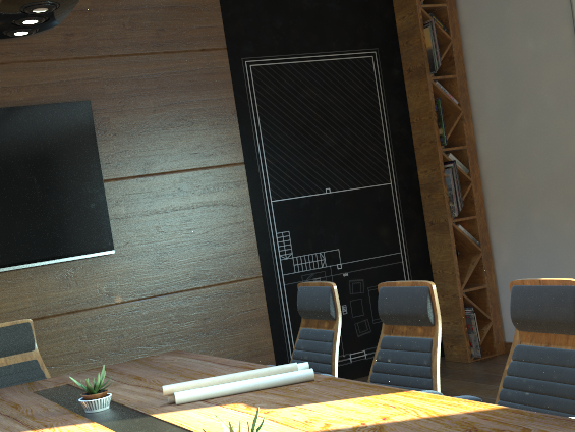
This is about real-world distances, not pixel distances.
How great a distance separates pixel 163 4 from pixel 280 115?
1.34m

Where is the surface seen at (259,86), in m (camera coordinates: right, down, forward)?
(-0.24, -1.08, 7.60)

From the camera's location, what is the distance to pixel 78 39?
6781mm

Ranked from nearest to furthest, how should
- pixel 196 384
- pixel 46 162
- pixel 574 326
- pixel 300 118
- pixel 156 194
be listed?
1. pixel 574 326
2. pixel 196 384
3. pixel 46 162
4. pixel 156 194
5. pixel 300 118

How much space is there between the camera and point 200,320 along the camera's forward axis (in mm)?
7087

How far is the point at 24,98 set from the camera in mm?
6553

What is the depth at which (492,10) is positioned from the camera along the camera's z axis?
7691mm

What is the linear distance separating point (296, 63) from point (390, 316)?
392 centimetres

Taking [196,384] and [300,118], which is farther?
[300,118]

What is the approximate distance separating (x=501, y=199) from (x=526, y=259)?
1.85 feet

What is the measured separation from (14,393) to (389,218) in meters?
4.27

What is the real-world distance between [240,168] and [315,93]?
105 cm

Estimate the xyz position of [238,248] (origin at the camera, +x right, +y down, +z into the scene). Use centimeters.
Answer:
(-40, 26, 729)

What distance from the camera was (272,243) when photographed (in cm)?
755

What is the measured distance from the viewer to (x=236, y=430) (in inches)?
123

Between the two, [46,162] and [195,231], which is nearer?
[46,162]

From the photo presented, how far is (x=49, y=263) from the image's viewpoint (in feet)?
21.2

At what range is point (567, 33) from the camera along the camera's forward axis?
277 inches

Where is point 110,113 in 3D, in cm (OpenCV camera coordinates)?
(-135, -78, 686)

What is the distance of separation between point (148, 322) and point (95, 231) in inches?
32.2

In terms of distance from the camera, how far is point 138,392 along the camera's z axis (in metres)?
4.17

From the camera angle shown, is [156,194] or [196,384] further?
[156,194]

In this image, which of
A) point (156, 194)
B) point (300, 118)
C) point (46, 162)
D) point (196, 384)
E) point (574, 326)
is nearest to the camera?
point (574, 326)
